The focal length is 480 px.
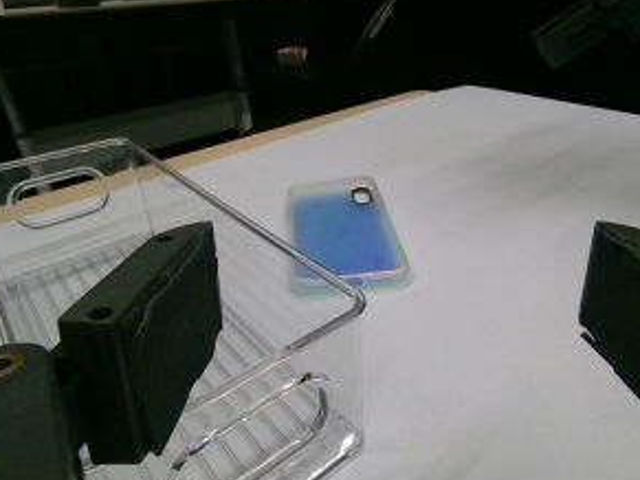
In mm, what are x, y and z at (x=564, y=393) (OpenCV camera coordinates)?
(114, 72, 211)

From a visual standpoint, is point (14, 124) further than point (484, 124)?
Yes

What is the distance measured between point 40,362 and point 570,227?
1.153 feet

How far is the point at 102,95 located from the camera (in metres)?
1.943

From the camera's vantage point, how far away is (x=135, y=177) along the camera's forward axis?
0.352 metres

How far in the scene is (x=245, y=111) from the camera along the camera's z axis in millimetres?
1922

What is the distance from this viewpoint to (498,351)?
0.784 ft

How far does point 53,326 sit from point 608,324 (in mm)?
290

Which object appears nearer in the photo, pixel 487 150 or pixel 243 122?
pixel 487 150

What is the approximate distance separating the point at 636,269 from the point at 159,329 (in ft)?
0.271

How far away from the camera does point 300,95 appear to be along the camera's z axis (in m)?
2.313

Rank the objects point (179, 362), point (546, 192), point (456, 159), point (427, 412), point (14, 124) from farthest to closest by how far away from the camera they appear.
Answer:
point (14, 124), point (456, 159), point (546, 192), point (427, 412), point (179, 362)

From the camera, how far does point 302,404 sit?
17.8cm

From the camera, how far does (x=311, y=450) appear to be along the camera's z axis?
181mm

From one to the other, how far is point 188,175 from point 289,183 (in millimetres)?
108

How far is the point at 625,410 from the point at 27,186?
1.187ft

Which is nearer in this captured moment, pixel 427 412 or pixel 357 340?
pixel 357 340

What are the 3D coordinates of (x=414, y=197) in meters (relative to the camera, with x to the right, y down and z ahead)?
(0.081, -0.036, 0.402)

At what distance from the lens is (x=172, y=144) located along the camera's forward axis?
6.112 ft

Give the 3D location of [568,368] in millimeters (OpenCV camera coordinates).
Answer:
(123, 64, 223)

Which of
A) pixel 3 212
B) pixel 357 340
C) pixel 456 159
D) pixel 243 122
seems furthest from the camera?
pixel 243 122

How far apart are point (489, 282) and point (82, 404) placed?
10.17 inches

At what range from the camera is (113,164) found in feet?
1.122
